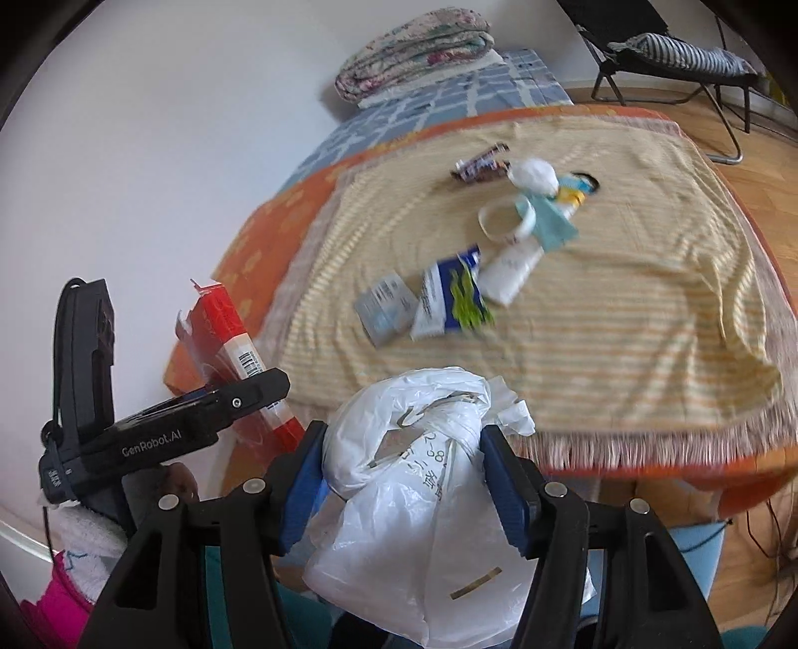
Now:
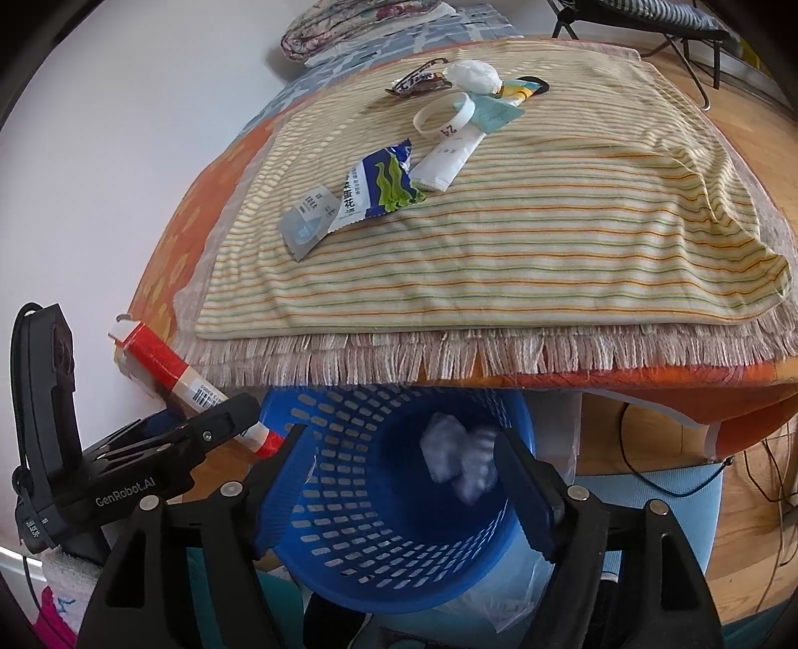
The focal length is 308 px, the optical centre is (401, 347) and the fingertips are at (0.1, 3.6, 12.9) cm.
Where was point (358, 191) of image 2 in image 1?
[434, 296]
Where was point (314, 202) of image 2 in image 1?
[390, 291]
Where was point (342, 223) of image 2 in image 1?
[423, 331]
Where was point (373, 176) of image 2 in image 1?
[448, 284]
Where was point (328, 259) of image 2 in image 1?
[405, 351]
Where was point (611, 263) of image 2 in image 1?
[629, 382]
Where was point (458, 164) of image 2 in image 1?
[519, 282]
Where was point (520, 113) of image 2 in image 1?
[575, 230]
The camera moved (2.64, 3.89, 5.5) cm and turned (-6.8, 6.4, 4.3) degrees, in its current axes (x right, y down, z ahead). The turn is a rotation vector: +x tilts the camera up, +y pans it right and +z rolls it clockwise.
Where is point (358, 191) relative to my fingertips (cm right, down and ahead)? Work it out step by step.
Match in image 1: (434, 296)
Lens distortion: too large to triangulate
Depth by eye ≈ 20.3 cm
Right of the camera ≈ -3.2 cm
Down from the camera ≈ -11.4 cm
From the fingertips = (right, down, depth) - fingertips = (-3.2, -11.4, 20.3) - (0.1, 3.6, 12.9) = (-3.3, -15.0, 7.4) cm
Between the fingers? no
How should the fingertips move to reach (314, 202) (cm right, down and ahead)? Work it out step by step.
Match in image 1: (390, 291)
Lens distortion: too large to triangulate
Depth by eye ≈ 24.9 cm
Right of the camera ≈ -7.9 cm
Down from the camera ≈ -13.1 cm
From the fingertips = (right, down, depth) - fingertips = (-7.9, -13.1, 24.9) - (0.1, 3.6, 12.9) = (-8.0, -16.7, 12.0) cm
Between the fingers? no
